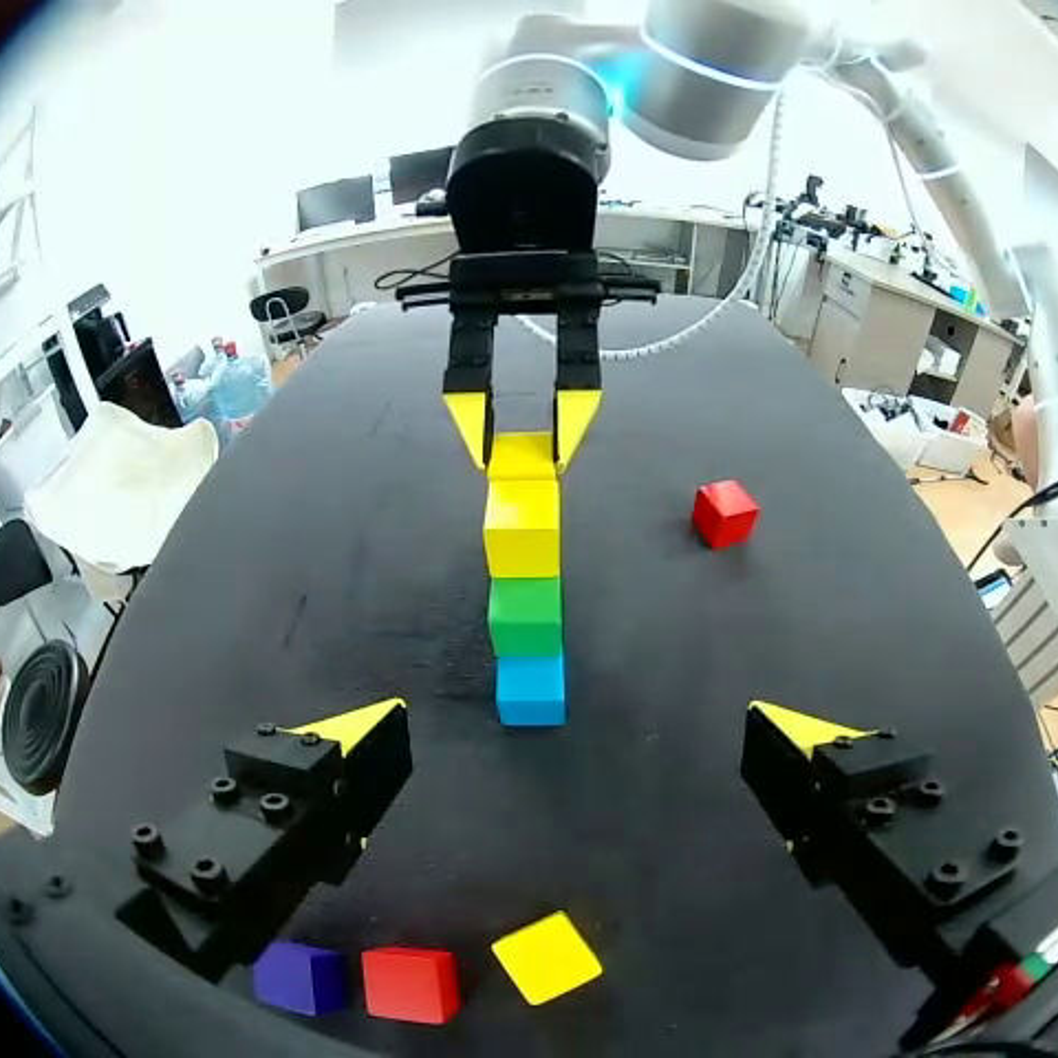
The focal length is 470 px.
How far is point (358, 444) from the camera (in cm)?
38.0
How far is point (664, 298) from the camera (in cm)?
67.9
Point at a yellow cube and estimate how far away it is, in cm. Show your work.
Position in the image: (521, 512)
Edges: (521, 481), (521, 576)
Apparent size = 576 - 481 = 95 px
Actual size ≈ 4.1 cm
Distance = focal length × actual size / apparent size = 470 × 4.1 / 95 = 20.3 cm
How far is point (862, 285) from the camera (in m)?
1.433
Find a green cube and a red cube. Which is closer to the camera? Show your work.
Green cube: pixel (525, 607), depth ≈ 19.4 cm
Red cube: pixel (726, 512), depth ≈ 27.9 cm
Comparison: 19.4 < 27.9
Closer: green cube
